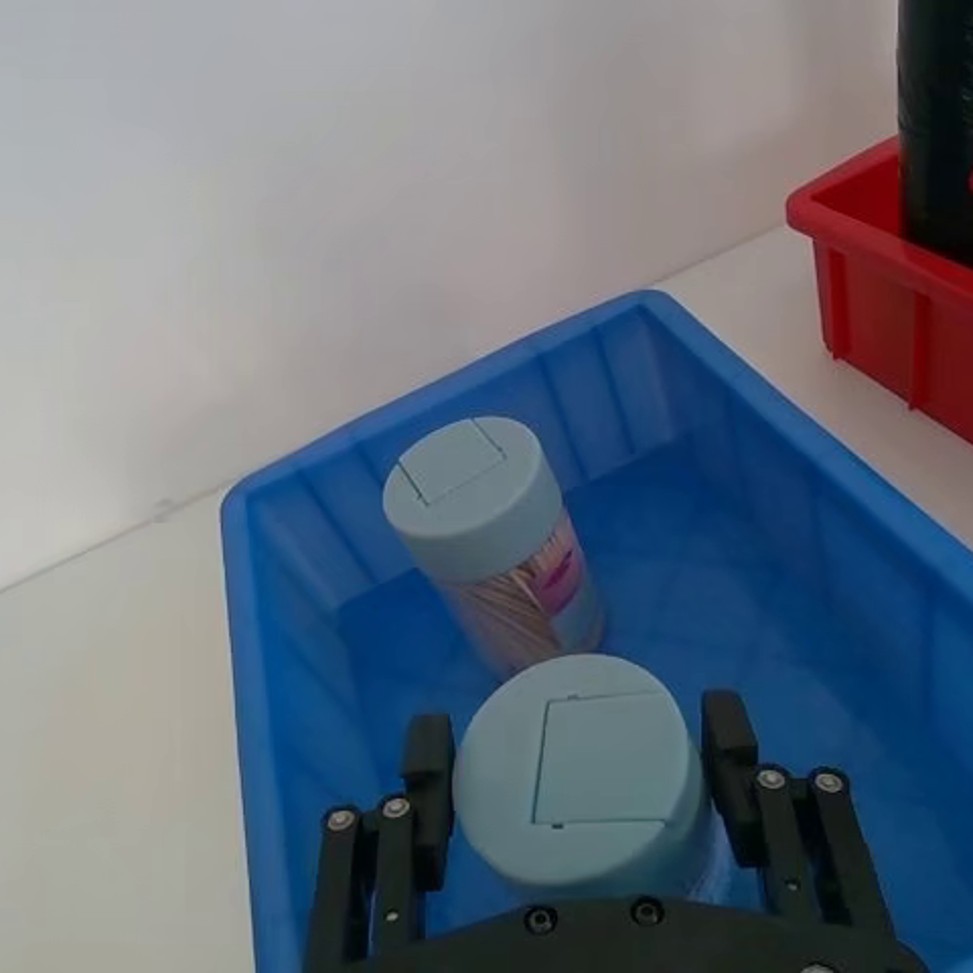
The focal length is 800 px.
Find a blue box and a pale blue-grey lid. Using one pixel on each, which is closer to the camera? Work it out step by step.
Blue box: at (765, 568), depth ≈ 26.7 cm
Pale blue-grey lid: at (471, 495), depth ≈ 19.6 cm
Depths: 19.6 < 26.7
Answer: pale blue-grey lid
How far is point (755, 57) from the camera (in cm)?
37.6
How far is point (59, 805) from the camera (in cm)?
28.6
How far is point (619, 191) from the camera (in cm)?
39.0
